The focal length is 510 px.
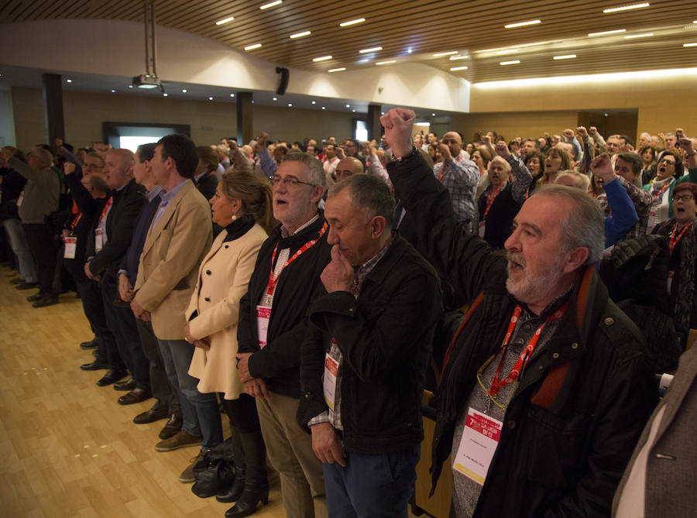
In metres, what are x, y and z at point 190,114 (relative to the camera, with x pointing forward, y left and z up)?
(16.48, 5.14, 4.68)

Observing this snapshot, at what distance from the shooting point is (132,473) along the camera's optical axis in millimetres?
2824

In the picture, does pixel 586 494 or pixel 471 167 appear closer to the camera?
pixel 586 494

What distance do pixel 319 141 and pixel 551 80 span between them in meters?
8.86

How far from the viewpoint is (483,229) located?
16.5 ft

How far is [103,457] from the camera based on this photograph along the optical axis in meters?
2.99

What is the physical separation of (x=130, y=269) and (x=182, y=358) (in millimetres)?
702

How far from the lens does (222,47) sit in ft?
42.1

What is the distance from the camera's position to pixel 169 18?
1080 cm

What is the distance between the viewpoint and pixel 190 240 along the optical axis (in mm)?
2791

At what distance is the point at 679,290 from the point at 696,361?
2.83 metres

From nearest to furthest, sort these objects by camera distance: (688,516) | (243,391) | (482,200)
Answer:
(688,516)
(243,391)
(482,200)

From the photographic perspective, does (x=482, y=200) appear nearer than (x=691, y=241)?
No

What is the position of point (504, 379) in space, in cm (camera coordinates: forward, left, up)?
(129, -40, -30)

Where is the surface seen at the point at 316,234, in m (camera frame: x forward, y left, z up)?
(2.08, 0.13, 0.10)

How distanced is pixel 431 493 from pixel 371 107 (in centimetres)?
1755

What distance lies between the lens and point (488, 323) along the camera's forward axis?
133 cm

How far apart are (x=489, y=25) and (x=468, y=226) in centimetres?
712

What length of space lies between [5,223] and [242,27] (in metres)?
6.55

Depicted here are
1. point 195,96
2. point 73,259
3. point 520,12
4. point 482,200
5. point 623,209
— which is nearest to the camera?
point 623,209

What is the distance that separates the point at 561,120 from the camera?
1873 centimetres

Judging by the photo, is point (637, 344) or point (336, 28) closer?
point (637, 344)

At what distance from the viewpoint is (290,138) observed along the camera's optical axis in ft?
63.6
